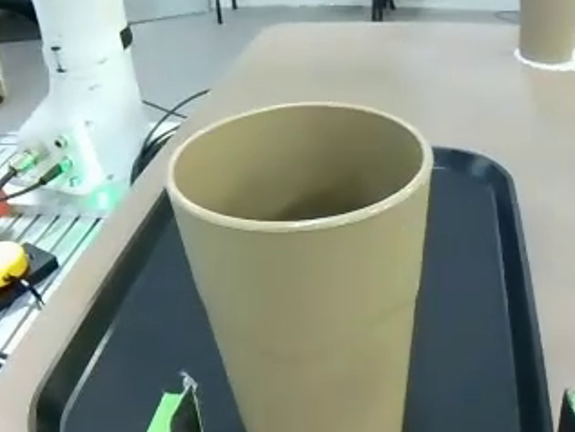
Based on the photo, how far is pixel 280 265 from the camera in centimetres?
18.6

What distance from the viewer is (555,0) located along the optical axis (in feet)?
2.18

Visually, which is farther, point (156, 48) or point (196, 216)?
point (156, 48)

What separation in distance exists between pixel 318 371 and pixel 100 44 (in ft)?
2.08

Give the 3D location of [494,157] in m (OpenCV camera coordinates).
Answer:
(0.173, -0.050, 0.532)

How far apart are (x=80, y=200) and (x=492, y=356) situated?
58.6 cm

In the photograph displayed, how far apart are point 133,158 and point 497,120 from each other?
1.474 ft

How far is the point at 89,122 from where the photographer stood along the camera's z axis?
0.78m

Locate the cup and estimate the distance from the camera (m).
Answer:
[302, 294], 0.192 m

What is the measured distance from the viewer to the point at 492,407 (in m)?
0.31

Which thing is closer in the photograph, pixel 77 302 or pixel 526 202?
pixel 77 302

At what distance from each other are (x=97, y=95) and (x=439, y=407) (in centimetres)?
60.0

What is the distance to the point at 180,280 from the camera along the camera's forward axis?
1.397 ft

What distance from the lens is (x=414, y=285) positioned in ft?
0.72

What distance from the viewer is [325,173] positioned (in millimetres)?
258

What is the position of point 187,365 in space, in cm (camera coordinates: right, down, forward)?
(-5.7, 8.3, 35.8)

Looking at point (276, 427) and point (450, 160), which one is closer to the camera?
point (276, 427)

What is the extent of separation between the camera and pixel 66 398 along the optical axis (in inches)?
13.39
